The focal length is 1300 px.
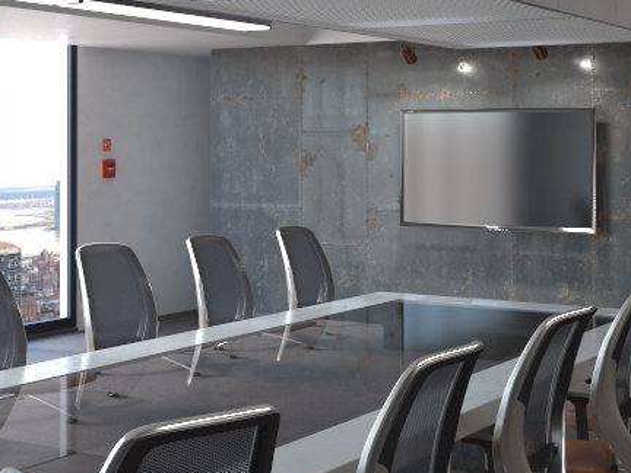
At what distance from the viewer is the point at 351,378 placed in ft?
17.1

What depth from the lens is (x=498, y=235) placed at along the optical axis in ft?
34.3

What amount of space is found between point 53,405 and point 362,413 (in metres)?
1.10

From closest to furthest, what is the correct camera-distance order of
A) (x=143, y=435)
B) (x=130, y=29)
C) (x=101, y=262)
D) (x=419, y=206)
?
(x=143, y=435), (x=101, y=262), (x=130, y=29), (x=419, y=206)

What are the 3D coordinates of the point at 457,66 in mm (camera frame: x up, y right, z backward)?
(1380, 1149, -10520)

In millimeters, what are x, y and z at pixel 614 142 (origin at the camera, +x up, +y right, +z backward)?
(719, 2248, -9943)

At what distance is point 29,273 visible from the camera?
36.2 ft

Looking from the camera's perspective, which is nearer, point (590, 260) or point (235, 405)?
point (235, 405)

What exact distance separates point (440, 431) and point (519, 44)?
4929 millimetres

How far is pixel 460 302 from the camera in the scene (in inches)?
303

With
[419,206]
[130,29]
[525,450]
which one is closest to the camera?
[525,450]

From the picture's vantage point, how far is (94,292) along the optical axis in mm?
6408

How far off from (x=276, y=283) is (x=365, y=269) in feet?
2.94

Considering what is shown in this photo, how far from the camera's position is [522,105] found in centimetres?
1028

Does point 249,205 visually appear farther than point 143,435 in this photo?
Yes

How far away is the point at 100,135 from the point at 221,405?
7390 millimetres

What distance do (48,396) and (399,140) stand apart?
6.42 metres

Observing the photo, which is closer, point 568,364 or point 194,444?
point 194,444

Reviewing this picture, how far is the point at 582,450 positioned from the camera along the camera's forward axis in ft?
17.5

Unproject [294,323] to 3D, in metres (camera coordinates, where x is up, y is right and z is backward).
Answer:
(-0.45, -0.11, -6.79)

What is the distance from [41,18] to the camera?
8.71 meters

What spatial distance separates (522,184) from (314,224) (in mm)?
1957

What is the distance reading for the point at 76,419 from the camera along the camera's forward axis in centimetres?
439
